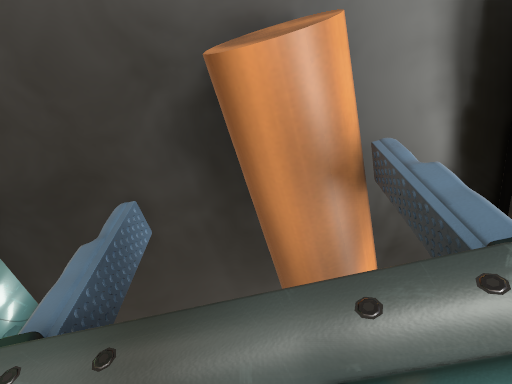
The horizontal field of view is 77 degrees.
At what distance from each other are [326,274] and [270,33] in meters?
0.11

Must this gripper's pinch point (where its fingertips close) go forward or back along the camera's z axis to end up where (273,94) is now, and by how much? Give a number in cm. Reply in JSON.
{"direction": "back", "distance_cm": 4.1}

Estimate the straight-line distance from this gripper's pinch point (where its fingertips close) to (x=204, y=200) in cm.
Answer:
5.4

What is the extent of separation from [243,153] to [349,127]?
4.4cm

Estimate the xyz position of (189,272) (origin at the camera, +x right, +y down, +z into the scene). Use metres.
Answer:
(-0.046, 0.056, 0.225)

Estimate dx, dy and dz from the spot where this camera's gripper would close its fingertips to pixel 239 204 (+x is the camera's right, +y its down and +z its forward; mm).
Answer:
(-9, 9, 46)

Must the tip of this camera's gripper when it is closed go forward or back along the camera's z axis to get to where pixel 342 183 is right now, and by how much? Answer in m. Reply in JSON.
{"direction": "back", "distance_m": 0.020}

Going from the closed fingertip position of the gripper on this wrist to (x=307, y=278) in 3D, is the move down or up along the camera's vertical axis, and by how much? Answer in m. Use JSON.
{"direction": "down", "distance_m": 0.043}

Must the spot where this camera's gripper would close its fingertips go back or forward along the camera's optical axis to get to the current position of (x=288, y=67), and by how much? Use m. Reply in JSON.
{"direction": "back", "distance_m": 0.046}

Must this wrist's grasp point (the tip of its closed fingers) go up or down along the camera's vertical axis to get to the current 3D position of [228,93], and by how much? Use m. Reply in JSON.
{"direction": "up", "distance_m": 0.036}

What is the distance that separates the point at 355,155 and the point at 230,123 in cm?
5.3

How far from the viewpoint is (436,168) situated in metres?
0.11

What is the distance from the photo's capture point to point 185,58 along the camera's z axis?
0.16 meters

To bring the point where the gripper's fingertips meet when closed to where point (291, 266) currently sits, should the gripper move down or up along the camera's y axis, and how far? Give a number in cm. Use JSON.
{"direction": "down", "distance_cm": 3.7}

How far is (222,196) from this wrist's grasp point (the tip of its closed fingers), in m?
0.05

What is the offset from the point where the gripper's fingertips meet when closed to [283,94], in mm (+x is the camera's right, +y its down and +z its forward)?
(10, -33, -41)

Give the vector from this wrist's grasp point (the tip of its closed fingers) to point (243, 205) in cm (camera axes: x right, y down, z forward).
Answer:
(-0.7, 0.9, 4.6)

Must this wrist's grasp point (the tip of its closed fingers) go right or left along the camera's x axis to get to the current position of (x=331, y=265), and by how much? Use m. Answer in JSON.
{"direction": "right", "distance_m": 0.036}

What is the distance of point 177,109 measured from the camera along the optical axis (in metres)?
0.17

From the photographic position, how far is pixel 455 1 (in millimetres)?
147
